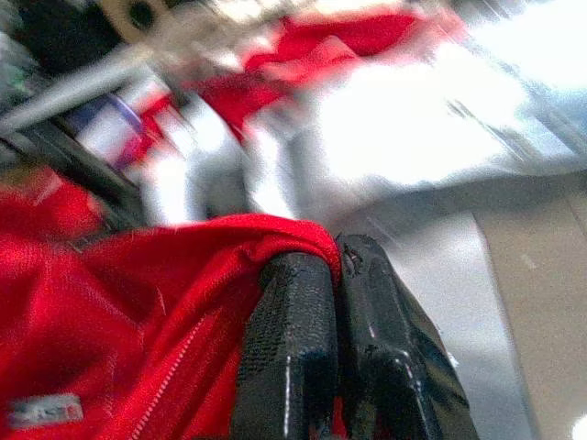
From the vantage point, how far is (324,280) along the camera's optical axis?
0.07 meters

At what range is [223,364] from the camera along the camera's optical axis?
10.0cm

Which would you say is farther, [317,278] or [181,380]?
[181,380]

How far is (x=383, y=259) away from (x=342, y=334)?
0.74 inches

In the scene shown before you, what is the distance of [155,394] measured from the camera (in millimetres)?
101

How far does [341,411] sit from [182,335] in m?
0.06

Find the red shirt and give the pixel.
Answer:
(138, 312)

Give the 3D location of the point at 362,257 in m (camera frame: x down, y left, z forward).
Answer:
(0.008, -0.014, 0.078)

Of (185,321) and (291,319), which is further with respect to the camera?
(185,321)

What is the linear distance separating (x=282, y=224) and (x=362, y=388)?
39 millimetres

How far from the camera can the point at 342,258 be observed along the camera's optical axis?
8.0cm

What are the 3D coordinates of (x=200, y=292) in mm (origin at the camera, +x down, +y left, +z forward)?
(20, 26, 101)

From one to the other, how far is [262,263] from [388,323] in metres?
0.03

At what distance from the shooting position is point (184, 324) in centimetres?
10.4

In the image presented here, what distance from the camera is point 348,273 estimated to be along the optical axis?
0.246ft

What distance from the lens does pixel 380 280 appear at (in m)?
0.07

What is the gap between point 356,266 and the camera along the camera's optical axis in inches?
2.97
